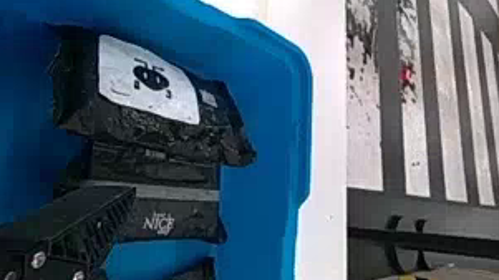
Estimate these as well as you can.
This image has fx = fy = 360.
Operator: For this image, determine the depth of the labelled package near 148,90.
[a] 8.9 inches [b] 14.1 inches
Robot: a
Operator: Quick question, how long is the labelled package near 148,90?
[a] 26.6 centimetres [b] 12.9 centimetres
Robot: b
